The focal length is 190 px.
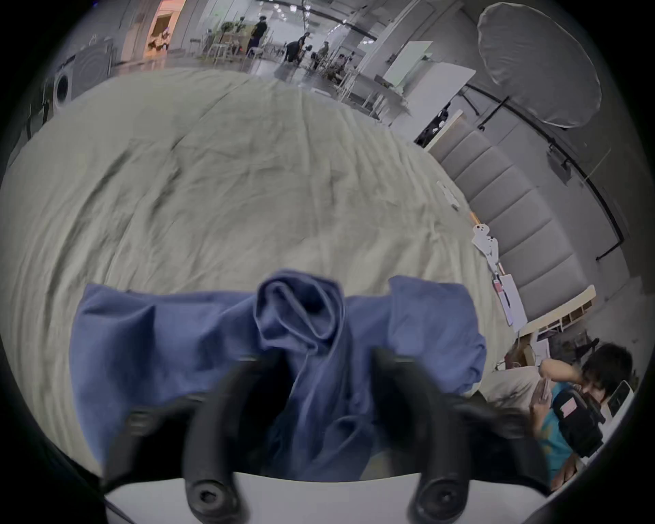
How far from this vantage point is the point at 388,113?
9.523 ft

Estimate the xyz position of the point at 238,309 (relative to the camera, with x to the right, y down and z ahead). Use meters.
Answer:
(-0.062, 0.032, 0.124)

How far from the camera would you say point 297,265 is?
18.5cm

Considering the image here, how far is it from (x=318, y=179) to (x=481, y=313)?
0.41 meters

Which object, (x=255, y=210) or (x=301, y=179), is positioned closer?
(x=255, y=210)

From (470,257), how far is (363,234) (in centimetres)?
38.0

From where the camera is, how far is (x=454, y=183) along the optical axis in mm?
849

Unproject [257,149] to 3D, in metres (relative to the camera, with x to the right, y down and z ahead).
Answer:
(-0.105, -0.169, 0.246)

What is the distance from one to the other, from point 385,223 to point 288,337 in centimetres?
23.5

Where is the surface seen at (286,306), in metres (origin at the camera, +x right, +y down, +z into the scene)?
(-0.030, 0.031, 0.134)

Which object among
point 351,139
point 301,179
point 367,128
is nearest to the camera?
point 301,179

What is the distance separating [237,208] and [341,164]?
0.23 m

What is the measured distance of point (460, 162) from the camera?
0.81 m

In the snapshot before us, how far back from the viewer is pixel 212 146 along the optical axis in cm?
20.8

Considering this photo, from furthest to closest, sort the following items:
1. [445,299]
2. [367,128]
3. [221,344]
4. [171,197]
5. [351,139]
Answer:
[367,128]
[351,139]
[445,299]
[171,197]
[221,344]

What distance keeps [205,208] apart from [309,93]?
0.77 m

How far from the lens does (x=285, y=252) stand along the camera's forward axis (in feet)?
0.61

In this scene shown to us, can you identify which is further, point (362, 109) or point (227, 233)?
point (362, 109)

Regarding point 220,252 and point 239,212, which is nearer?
point 220,252

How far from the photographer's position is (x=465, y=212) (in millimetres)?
656

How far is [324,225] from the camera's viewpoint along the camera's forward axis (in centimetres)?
22.9

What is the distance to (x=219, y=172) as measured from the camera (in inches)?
7.60

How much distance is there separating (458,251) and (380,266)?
29.9 centimetres
